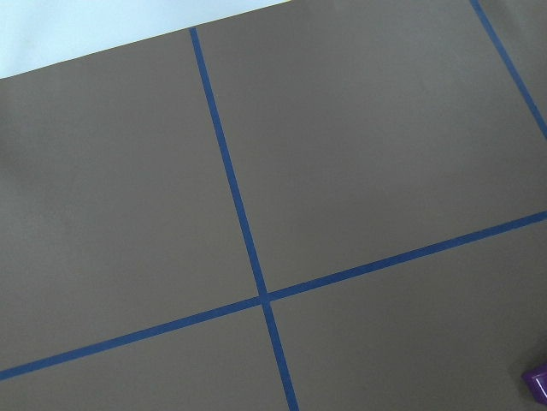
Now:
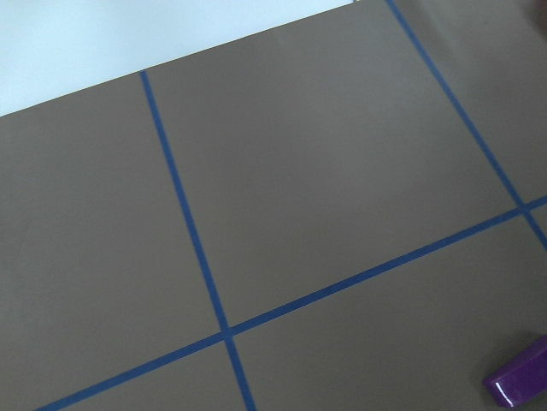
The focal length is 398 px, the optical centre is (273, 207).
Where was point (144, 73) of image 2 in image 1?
[194, 30]
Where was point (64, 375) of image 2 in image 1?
[105, 323]
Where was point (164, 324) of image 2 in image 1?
[203, 284]
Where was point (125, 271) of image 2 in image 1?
[168, 228]
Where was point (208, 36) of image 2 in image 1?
out of view
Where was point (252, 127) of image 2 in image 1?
[303, 93]
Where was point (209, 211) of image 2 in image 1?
[254, 177]
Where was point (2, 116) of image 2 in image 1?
[54, 64]
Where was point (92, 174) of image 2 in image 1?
[140, 130]
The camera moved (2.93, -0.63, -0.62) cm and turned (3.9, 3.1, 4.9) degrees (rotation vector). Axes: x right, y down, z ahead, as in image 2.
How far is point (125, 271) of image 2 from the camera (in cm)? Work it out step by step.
In image 1: (168, 228)
Lens distortion: small
With the camera's turn undone = (168, 228) rotated by (-3.9, -3.1, -4.9) degrees = (147, 266)
Disparity in x = 147 - 125 = 22 px
Pixels from centre = 147 - 273 = -126 px
Depth = (focal length × move right - pixels from centre × move ahead) / disparity = (398 × 2.93 - (-126) × (-0.62)) / 22 = (1166.14 - 78.12) / 22 = 1088.02 / 22 = 49.5 cm
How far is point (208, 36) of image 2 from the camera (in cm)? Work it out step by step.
In image 1: out of view, so can't triangulate
Estimated depth ≈ 60.5 cm
